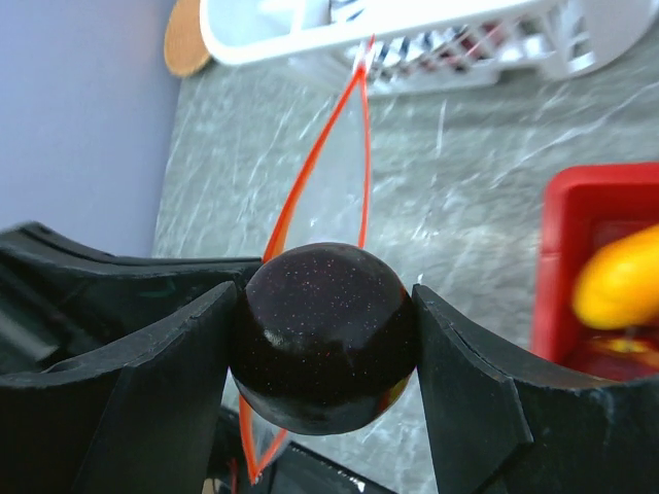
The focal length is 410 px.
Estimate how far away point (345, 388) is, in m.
0.116
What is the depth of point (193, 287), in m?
0.199
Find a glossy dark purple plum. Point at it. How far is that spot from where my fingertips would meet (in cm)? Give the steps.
Where the fingertips would meet: pixel (322, 295), depth ≈ 14.9 cm
Glossy dark purple plum: pixel (325, 347), depth ≈ 11.7 cm
Ahead = object depth - fingertip depth = 11.7 - 14.9 = -3.2 cm
Right of the fingertips ≈ 0.2 cm
Down from the fingertips ≈ 1.1 cm
Straight-line distance = √(ahead² + right² + down²) = √((-3.2)² + 0.2² + 1.1²) = 3.4 cm
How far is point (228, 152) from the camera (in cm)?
61.0
